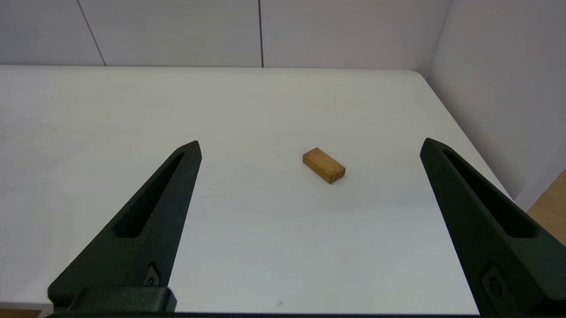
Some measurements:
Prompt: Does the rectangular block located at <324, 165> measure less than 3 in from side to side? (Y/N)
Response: Y

